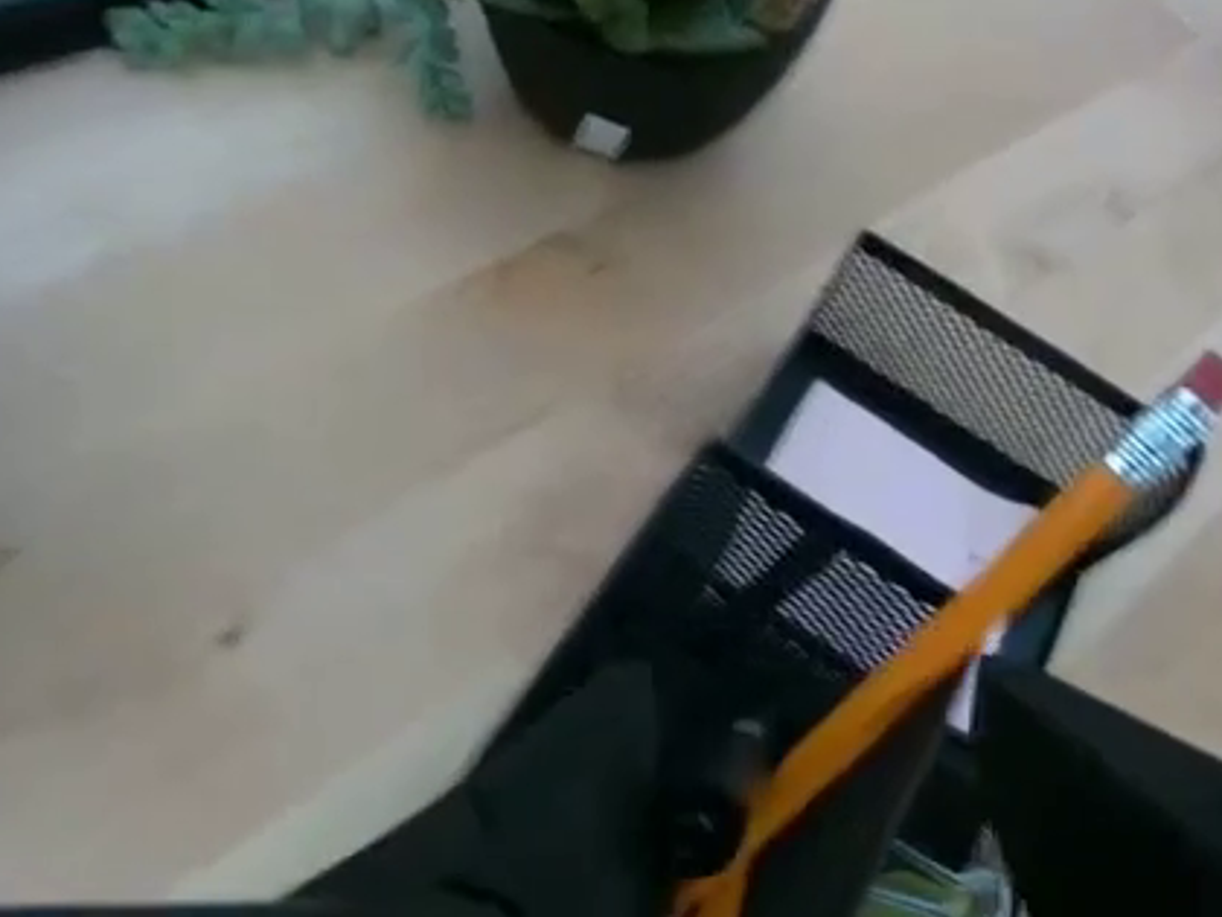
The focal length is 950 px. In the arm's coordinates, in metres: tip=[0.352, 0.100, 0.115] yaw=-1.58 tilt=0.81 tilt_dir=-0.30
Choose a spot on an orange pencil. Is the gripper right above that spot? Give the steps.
Orange pencil: pixel (1168, 429)
Where the gripper would land: (615, 815)
Gap right in the image ≈ 0.050 m
Gap up in the image ≈ 0.036 m
Image right, in the arm's axes = (cos(yaw), sin(yaw)) = (cos(-1.58), sin(-1.58)) = (-0.009, -1.000)
Image up, in the arm's axes = (-sin(yaw), cos(yaw)) = (1.000, -0.009)
Move = gap right × image right + gap up × image up = 0.050 × (-0.009, -1.000) + 0.036 × (1.000, -0.009) = (0.036, -0.050) m
Goal = tip + move = (0.352, 0.100) + (0.036, -0.050) = (0.388, 0.050) m
Distance to move = √(0.036² + (-0.050)²) = 0.062 m
Lined up (within 0.02 m)? 0.062 ≥ 0.02, so no
